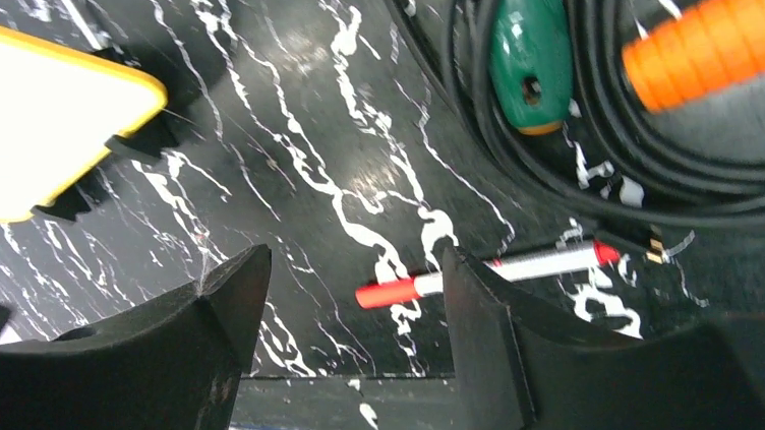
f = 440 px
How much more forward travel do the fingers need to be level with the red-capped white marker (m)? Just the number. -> 0.022
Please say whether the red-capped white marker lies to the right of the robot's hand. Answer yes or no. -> Yes.
